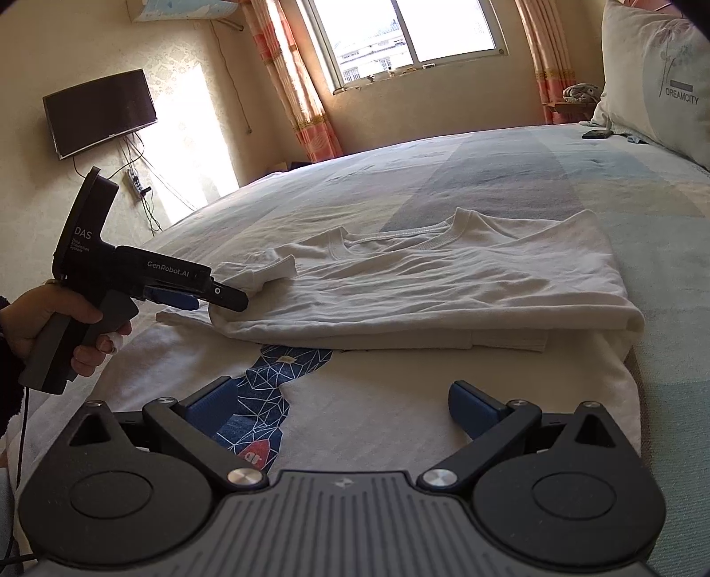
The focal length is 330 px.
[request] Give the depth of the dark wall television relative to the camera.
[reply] 125.9 cm
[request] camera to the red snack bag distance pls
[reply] Not in the image
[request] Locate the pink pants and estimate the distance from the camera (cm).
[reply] Not visible
